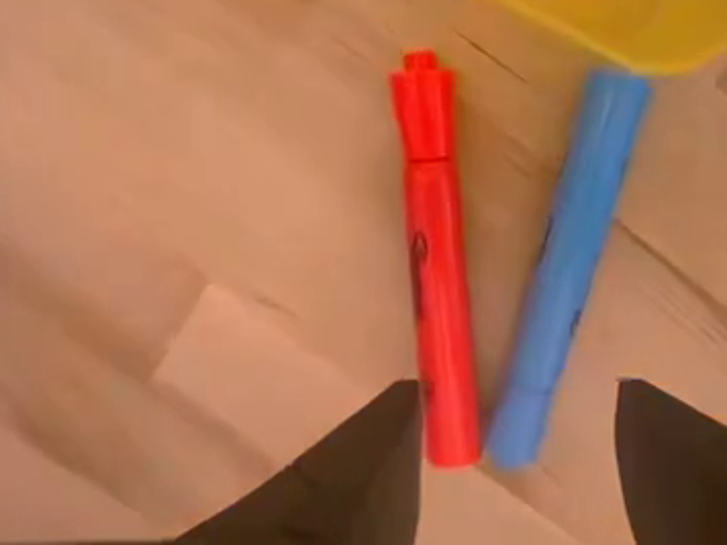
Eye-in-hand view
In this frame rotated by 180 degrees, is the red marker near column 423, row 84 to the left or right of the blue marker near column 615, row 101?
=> Right.
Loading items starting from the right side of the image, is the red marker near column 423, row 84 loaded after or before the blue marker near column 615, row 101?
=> After.
